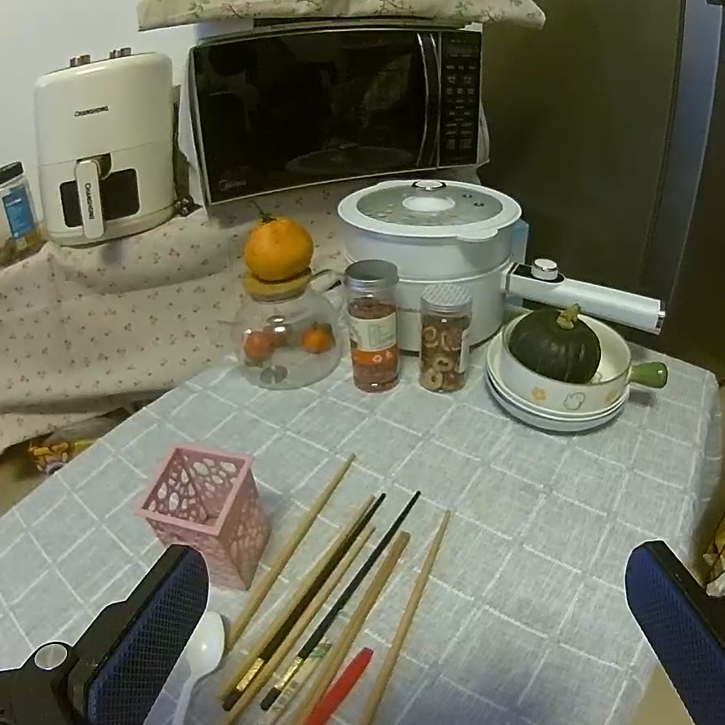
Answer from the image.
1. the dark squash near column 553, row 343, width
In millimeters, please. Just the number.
101
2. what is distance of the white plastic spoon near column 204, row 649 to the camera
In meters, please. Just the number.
0.344
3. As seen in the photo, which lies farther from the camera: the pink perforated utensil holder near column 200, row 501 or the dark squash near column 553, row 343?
dark squash
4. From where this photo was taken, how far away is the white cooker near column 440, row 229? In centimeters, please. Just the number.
53.8
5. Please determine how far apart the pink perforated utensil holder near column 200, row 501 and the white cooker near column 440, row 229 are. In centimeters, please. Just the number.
37.9
